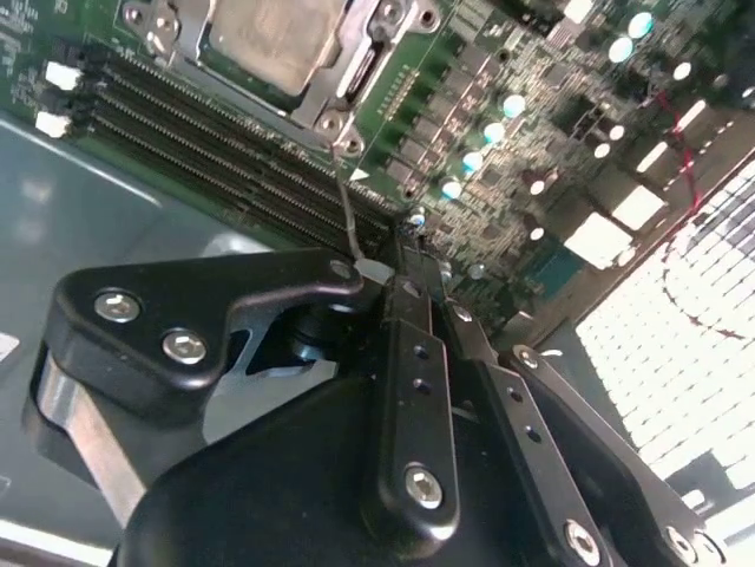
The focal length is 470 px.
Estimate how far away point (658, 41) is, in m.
0.173
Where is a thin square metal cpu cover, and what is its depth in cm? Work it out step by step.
Pixel: (281, 40)
Edge pixels: (214, 47), (333, 47)
Apparent size = 333 - 214 = 119 px
Physical size: about 4.4 cm
Distance = focal length * physical size / apparent size = 470 * 4.4 / 119 = 17.4 cm
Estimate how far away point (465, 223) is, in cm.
21.6
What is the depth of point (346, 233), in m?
0.219
